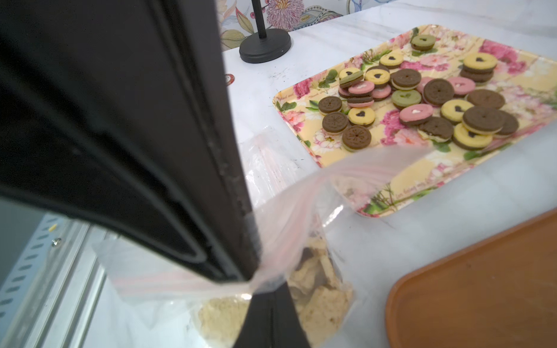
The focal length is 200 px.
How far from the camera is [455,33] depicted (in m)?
0.306

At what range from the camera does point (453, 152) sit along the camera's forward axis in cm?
21.0

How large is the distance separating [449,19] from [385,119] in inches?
11.00

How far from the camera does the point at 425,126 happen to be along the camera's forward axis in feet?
0.720

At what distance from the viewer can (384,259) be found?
0.168m

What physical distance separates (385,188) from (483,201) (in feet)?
0.249

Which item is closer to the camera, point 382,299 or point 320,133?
point 382,299

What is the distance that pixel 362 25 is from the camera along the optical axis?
39.8 cm

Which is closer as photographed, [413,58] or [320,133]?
[320,133]

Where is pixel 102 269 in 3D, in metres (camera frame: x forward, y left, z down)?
(0.202, 0.183, 0.092)

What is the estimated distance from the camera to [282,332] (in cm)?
6.2

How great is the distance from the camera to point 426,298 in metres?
0.149

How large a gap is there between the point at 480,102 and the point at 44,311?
1.595 ft

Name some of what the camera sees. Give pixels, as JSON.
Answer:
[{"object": "floral tray", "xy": [508, 61]}, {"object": "cookies", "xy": [319, 297]}]

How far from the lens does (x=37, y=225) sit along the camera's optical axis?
0.247m

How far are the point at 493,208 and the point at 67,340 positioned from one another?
1.249ft

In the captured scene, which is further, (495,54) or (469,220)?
(495,54)

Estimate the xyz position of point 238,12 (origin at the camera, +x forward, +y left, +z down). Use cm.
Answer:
(45.3, 9.4, -35.6)
